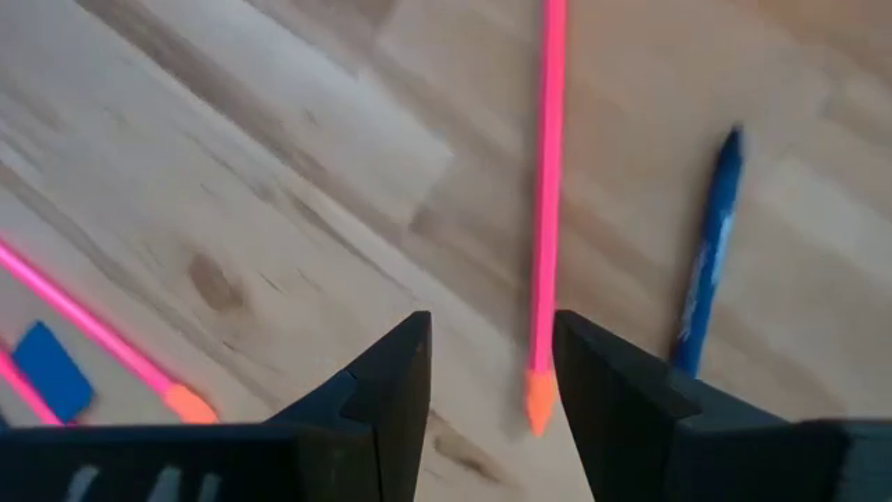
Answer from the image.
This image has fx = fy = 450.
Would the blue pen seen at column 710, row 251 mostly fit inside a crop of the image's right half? yes
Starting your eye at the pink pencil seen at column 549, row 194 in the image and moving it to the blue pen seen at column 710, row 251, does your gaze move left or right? right
